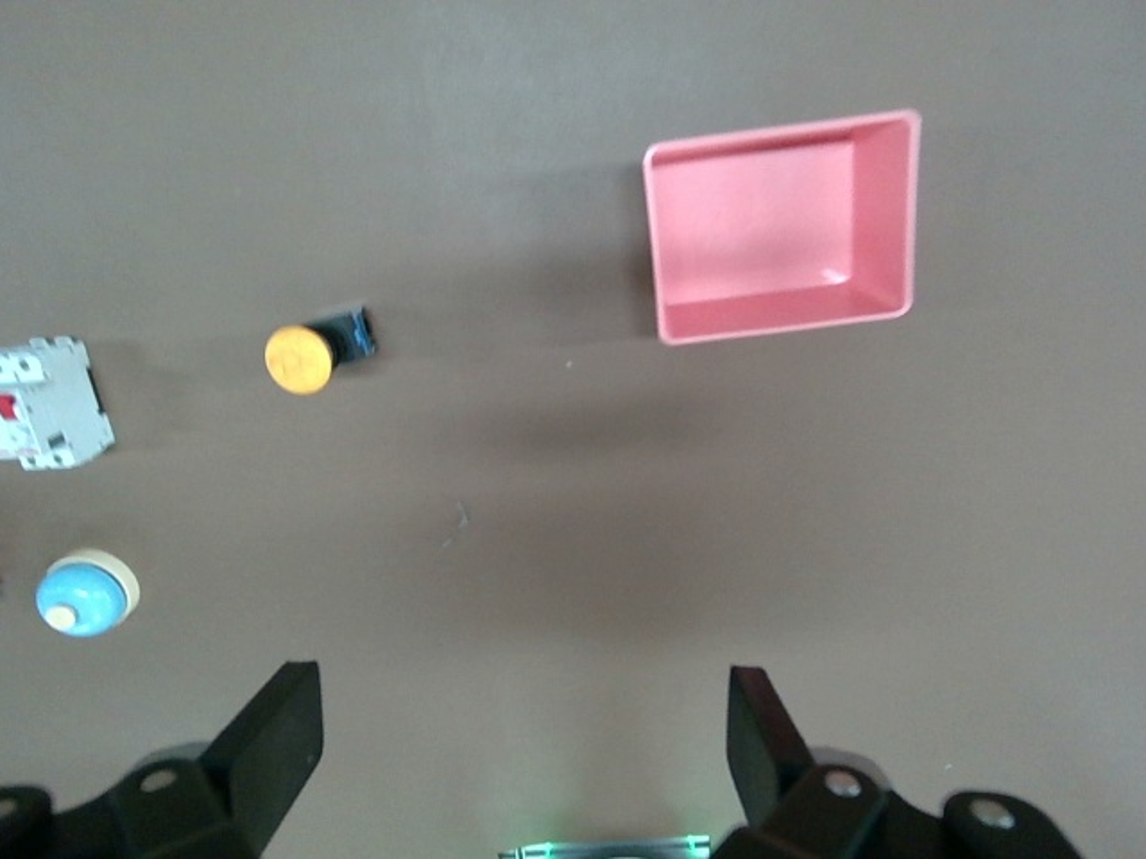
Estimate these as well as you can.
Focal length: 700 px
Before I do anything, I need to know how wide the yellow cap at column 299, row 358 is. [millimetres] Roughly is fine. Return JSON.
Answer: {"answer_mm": 40}
